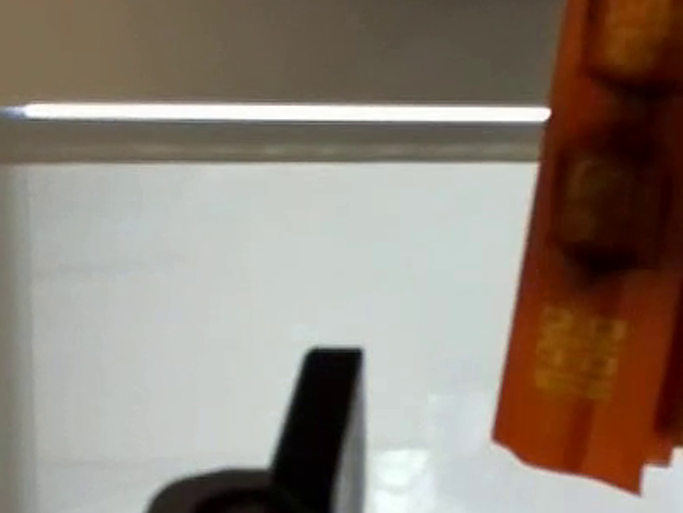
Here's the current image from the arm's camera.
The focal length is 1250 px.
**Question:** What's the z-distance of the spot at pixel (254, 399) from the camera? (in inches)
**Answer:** 44.5 inches.

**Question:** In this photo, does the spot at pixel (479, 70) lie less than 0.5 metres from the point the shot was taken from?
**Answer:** No.

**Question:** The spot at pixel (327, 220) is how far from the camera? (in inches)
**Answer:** 44.7 inches.

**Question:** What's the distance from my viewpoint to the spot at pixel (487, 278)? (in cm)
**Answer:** 117.5 centimetres.

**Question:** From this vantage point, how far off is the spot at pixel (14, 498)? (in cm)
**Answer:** 108.8 centimetres.

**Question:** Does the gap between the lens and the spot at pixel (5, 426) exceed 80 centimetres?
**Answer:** Yes.

